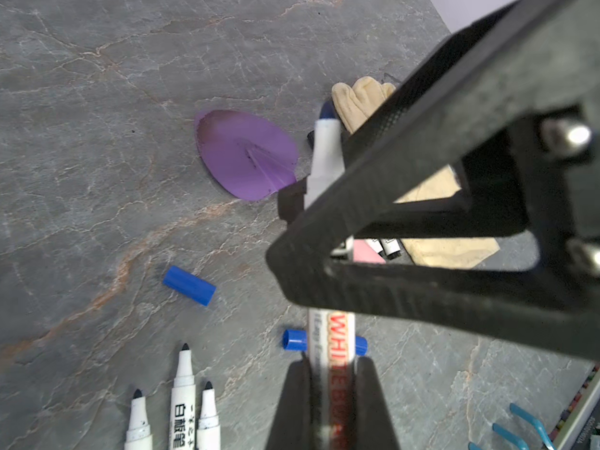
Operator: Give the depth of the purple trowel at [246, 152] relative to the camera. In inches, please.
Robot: 10.7 inches
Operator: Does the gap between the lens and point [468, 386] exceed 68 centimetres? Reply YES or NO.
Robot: NO
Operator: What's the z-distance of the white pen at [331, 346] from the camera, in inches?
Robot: 3.5 inches
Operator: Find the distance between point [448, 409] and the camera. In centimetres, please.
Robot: 28.6 centimetres
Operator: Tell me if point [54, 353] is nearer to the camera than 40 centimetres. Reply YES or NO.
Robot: YES
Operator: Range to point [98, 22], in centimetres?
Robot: 29.1 centimetres
